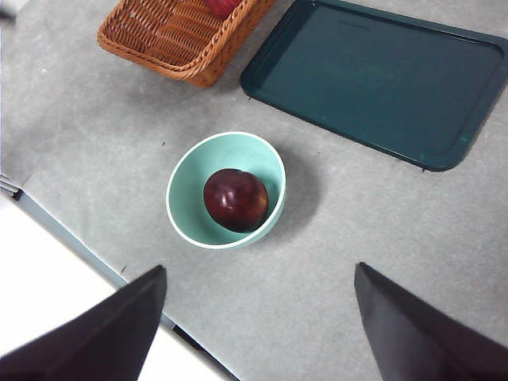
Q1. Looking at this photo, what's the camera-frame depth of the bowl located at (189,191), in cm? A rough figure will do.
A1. 37 centimeters.

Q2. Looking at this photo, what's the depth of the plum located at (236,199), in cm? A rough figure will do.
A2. 33 centimeters.

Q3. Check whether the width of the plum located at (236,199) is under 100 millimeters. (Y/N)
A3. Y.

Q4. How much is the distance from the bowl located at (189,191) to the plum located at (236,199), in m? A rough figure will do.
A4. 0.06 meters.

